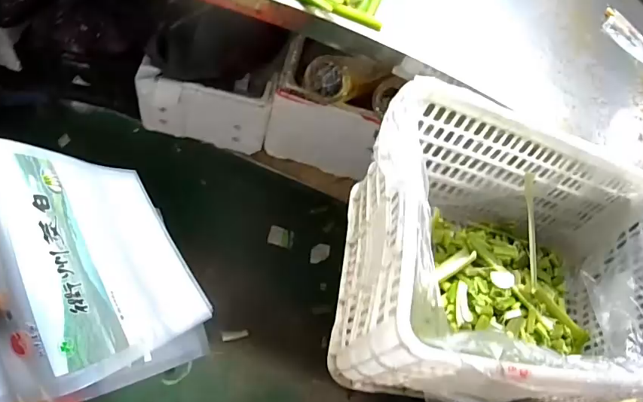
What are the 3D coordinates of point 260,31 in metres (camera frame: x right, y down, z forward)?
(-0.144, -0.433, 1.117)

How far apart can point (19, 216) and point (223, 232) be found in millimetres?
1162

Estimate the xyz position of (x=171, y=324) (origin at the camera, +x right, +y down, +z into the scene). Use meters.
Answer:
(-0.146, 0.123, 0.431)

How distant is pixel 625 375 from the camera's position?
538mm

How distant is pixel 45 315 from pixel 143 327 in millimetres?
111

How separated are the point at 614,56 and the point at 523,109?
524 millimetres

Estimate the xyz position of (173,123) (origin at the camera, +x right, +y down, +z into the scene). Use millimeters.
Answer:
(-394, -212, 1193)

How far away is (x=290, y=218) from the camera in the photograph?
1479mm

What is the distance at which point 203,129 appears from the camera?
120.2 centimetres

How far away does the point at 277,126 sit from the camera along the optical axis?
1.197m

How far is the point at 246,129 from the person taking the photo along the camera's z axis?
1202 mm

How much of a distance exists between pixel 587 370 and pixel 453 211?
47.2cm

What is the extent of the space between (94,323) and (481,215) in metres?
0.809

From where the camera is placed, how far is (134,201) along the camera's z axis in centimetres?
49.0

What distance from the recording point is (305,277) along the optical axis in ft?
4.664

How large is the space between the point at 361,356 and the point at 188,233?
0.925 metres

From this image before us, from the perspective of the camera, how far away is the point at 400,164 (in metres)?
0.594

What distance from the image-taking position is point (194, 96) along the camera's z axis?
3.556 ft
